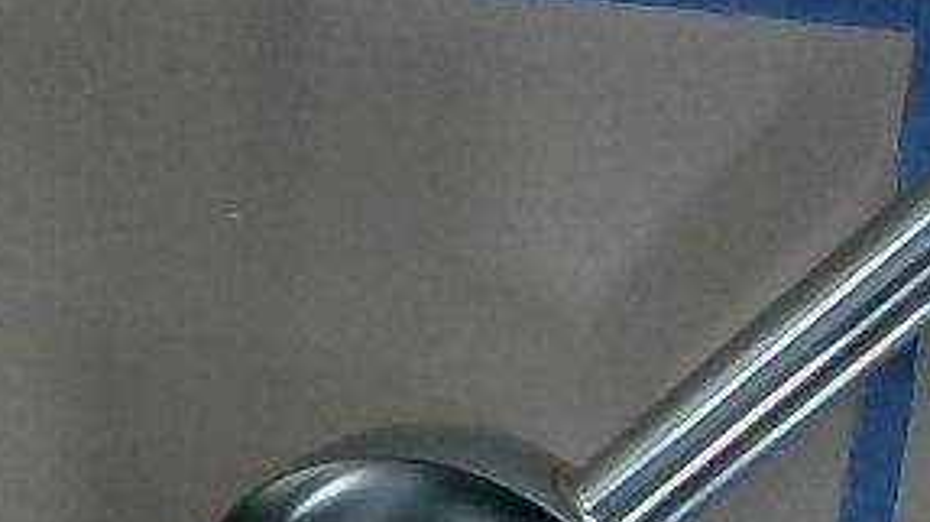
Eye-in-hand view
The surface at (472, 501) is 40 mm above the tabletop.
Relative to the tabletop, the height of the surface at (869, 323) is 52 mm.
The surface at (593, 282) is 0 mm above the tabletop.
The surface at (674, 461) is 47 mm above the tabletop.
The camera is 298 mm above the tabletop.
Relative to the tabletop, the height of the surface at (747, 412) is 49 mm.
